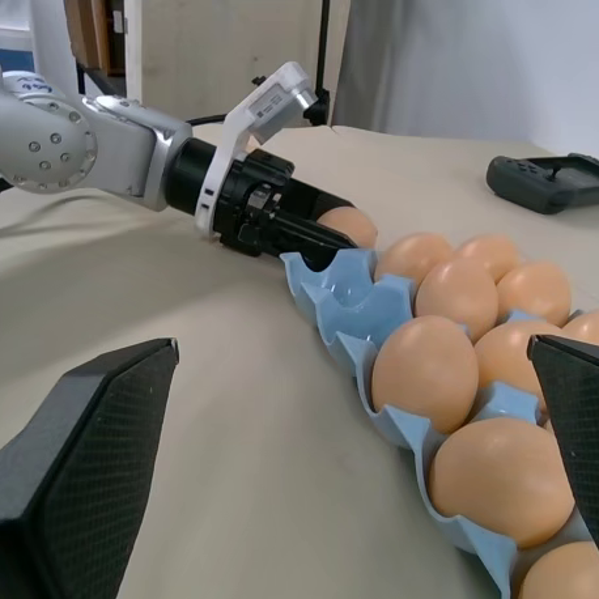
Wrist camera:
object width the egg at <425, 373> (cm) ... 4
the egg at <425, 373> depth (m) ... 0.20
